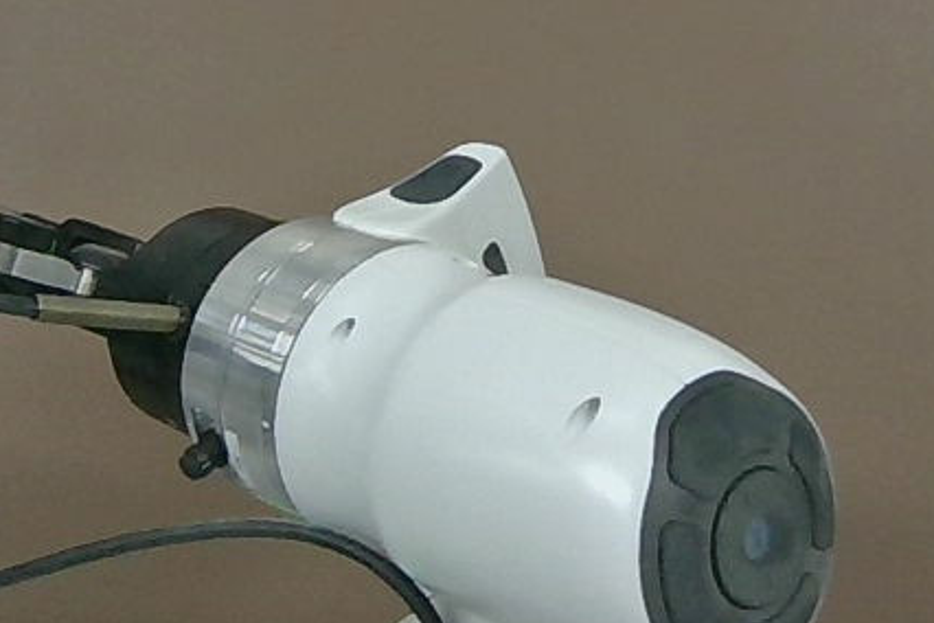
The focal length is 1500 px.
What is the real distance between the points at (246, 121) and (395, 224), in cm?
45.3
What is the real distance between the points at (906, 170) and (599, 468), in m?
0.584
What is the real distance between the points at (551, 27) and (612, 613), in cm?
57.5
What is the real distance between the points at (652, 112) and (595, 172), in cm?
4.9
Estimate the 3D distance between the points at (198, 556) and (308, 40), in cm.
30.1
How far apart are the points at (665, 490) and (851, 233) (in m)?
0.562
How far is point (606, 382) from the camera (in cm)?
35.1
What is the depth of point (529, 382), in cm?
35.8
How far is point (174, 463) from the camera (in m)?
0.850
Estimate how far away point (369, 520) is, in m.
0.398
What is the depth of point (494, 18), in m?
0.894
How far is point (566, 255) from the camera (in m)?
0.872
